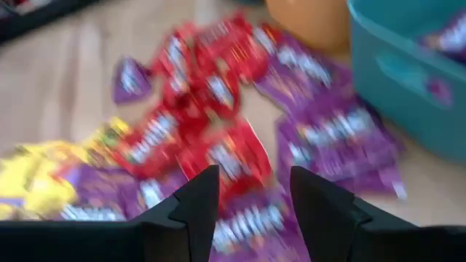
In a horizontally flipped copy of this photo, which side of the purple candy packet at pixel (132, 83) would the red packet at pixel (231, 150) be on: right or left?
Left.
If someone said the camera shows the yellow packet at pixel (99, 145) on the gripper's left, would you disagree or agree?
Agree.
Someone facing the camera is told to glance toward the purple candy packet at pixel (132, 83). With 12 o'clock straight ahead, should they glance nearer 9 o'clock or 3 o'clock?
3 o'clock.
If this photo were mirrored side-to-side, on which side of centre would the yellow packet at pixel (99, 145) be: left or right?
Right.
